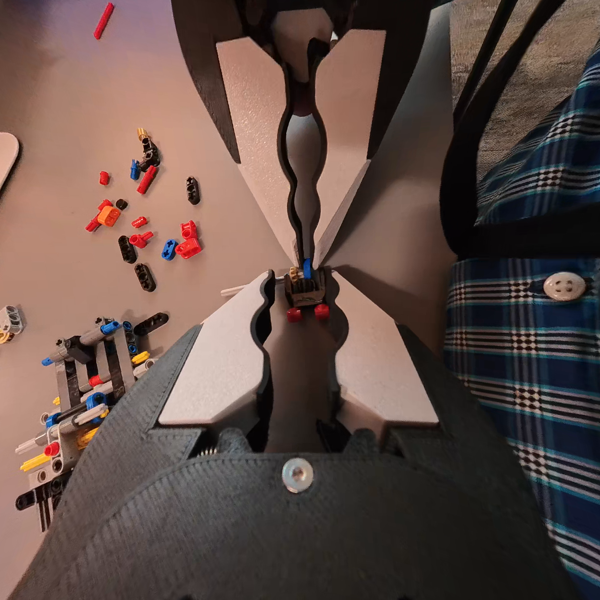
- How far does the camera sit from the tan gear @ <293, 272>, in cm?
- 15.0 cm
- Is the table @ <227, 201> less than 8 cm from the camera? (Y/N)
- N
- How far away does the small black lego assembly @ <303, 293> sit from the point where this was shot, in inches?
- 5.8 in
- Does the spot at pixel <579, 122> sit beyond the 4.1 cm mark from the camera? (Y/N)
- Y
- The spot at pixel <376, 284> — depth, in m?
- 0.150 m
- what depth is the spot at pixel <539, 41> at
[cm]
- 101.5 cm
